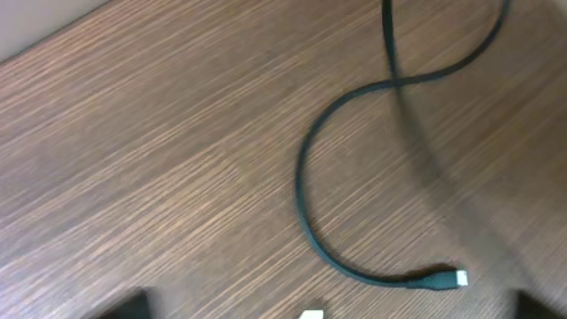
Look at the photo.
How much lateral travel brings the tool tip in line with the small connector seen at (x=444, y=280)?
76 mm right
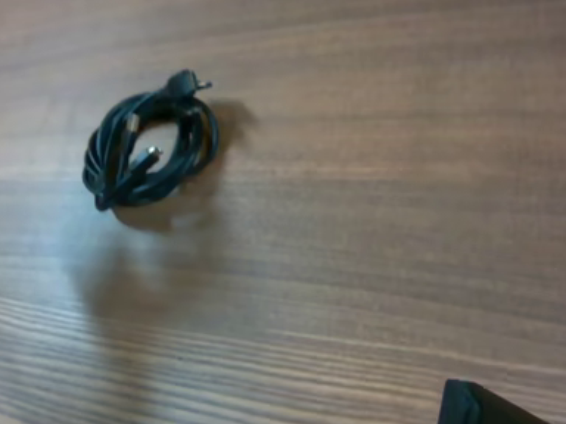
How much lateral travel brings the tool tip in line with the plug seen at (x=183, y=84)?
31 mm left
